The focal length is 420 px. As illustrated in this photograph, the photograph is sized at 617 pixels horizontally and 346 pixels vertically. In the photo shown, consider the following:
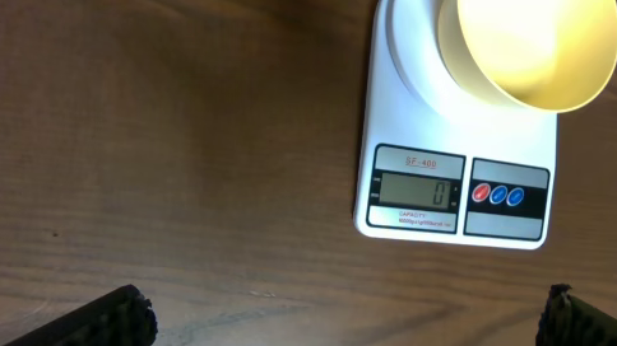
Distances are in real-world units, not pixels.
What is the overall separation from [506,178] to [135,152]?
0.250m

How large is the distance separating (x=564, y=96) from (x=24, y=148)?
32.8cm

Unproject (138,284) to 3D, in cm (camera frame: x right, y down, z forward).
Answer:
(-10.0, 6.6, 25.6)

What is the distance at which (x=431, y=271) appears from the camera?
29.1 cm

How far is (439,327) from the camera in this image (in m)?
0.289

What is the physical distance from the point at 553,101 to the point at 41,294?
1.071ft

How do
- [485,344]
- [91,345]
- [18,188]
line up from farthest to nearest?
[485,344] → [18,188] → [91,345]

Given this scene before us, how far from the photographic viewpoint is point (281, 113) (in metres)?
0.281

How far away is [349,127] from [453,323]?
0.526ft

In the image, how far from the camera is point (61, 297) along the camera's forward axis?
24.8 centimetres

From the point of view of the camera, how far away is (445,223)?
0.280 m

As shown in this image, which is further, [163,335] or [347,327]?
[347,327]

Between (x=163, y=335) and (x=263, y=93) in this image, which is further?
(x=263, y=93)

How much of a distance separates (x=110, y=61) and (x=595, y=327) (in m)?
0.276

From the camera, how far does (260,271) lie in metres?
0.269

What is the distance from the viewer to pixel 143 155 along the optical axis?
26.3 centimetres

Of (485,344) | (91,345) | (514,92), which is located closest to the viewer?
(91,345)

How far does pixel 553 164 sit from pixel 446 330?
0.147 m

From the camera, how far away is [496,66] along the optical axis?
27.3cm

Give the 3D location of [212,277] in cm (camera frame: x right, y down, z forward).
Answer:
(-5.9, 6.5, 26.4)

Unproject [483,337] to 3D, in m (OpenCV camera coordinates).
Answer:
(0.130, 0.123, 0.295)

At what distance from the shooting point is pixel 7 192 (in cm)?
24.8
